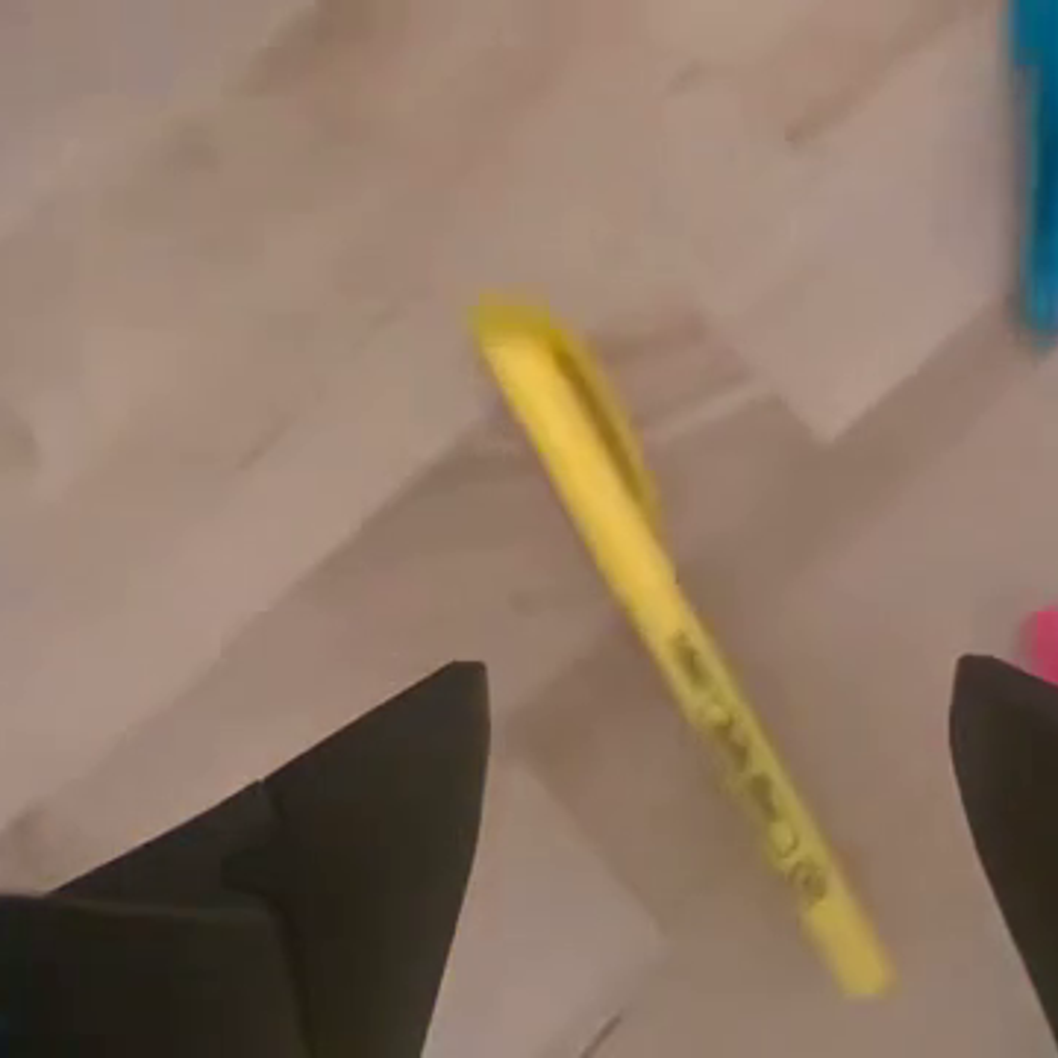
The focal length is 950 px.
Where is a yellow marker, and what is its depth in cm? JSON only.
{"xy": [668, 659], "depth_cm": 16.4}
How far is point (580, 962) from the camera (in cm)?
16.2
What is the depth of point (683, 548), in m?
0.171
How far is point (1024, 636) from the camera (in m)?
0.164
